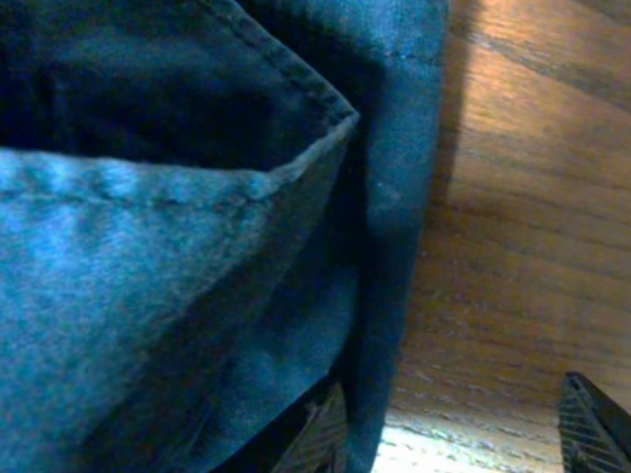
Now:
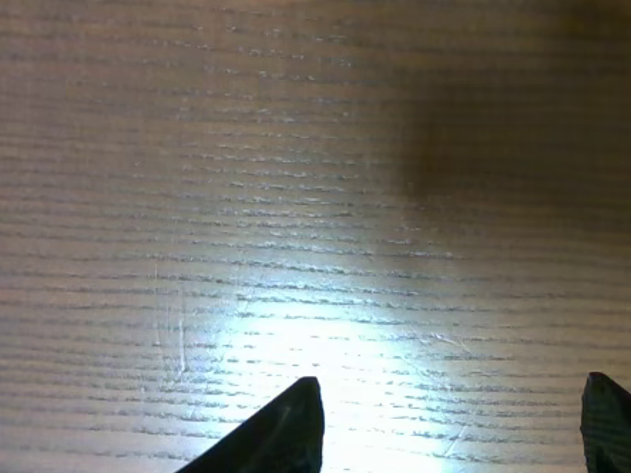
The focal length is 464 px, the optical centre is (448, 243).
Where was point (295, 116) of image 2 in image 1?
[605, 348]
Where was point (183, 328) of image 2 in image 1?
out of view
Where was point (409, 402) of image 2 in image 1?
out of view
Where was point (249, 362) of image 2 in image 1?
out of view
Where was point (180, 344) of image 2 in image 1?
out of view
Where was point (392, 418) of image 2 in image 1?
out of view
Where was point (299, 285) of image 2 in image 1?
out of view
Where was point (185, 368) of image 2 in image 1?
out of view
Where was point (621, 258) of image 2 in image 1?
out of view
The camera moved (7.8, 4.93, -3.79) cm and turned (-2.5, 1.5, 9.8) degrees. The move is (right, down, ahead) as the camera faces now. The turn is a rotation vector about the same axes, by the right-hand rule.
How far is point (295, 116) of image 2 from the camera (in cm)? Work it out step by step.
Same point in image 1: (605, 348)
Lens distortion: small
Without the rotation = (605, 348) rotated by (2.5, -1.5, -9.8) degrees = (604, 300)
Shift in x = 604 - 295 = 309 px
Pixels from centre = 604 - 448 = 156 px
Depth = (focal length × move right - pixels from centre × move ahead) / shift = (464 × 7.8 - 156 × (-3.79)) / 309 = (3619.2 - (-591.24)) / 309 = 4210.44 / 309 = 13.6 cm
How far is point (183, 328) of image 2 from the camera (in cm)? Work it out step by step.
Same point in image 1: out of view, so can't triangulate
Depth ≈ 14.3 cm
